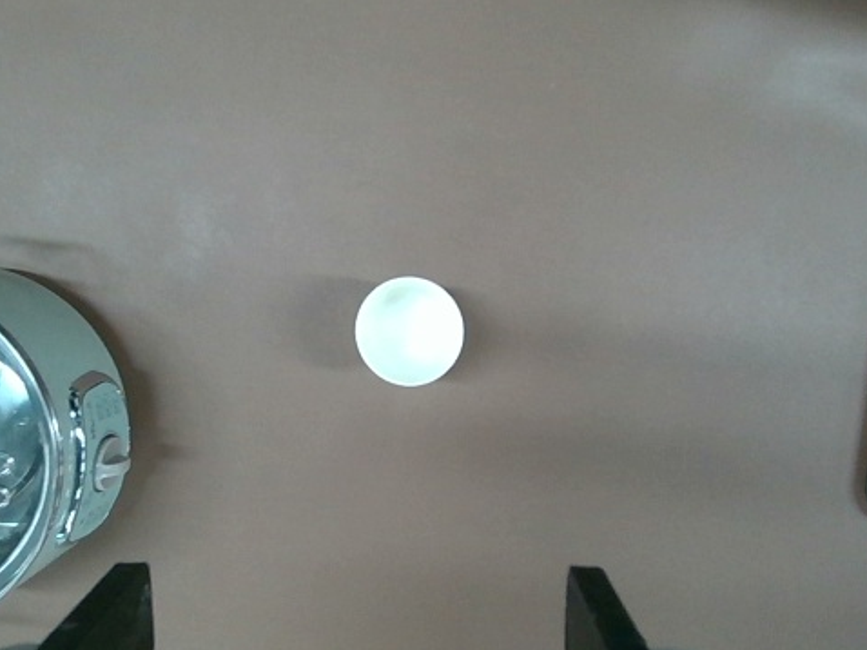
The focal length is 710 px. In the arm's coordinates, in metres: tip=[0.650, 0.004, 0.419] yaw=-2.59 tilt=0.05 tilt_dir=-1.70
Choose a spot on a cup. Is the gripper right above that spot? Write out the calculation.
Cup: pixel (409, 331)
Going straight down, the gripper lands at: (375, 388)
Error right in the picture: about 0.026 m
Error up in the picture: about 0.050 m
Picture right, in the arm's axes = (cos(yaw), sin(yaw)) = (cos(-2.59), sin(-2.59)) = (-0.852, -0.524)
Picture up, in the arm's axes = (-sin(yaw), cos(yaw)) = (0.524, -0.852)
Move = error right * picture right + error up * picture up = 0.026 * (-0.852, -0.524) + 0.050 * (0.524, -0.852) = (0.004, -0.056) m
Target = tip + move = (0.650, 0.004) + (0.004, -0.056) = (0.654, -0.052) m
Length of the move = sqrt(0.004^2 + (-0.056)^2) = 0.056 m
Lined up (within 0.02 m)? 0.056 >= 0.02, so no
